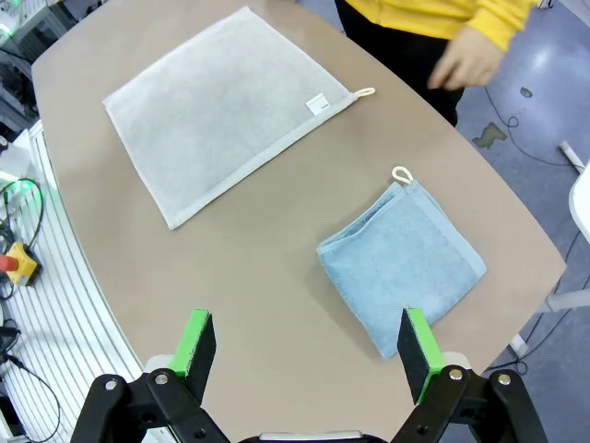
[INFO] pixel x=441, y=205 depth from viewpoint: 45.4 cm
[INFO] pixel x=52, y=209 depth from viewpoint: 66.8 cm
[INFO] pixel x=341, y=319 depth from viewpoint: 42.2 cm
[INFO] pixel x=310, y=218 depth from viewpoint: 46.3 cm
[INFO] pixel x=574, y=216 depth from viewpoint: 43.8 cm
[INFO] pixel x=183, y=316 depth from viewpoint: 43.9 cm
